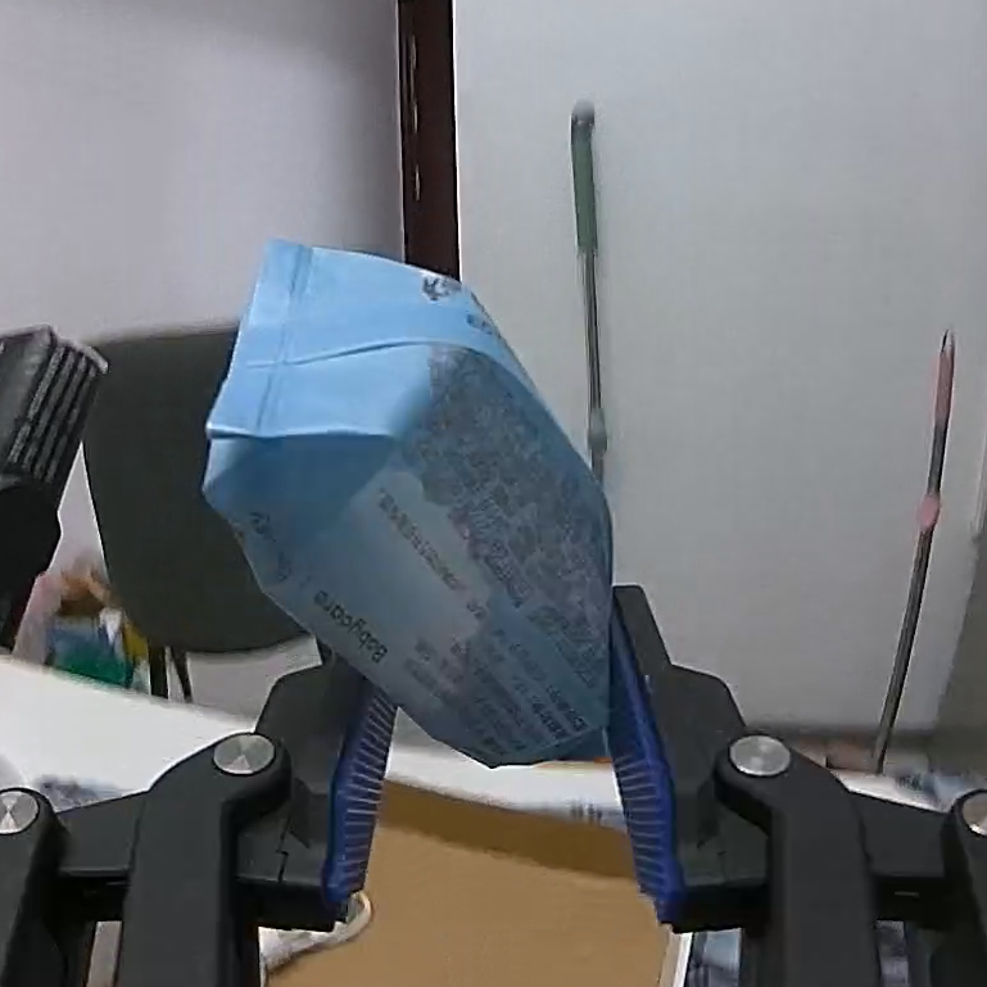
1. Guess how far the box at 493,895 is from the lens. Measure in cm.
33.4
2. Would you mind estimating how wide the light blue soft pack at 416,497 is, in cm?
3.8
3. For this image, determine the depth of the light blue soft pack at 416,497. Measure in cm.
7.9
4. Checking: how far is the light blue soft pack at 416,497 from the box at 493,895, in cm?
34.5
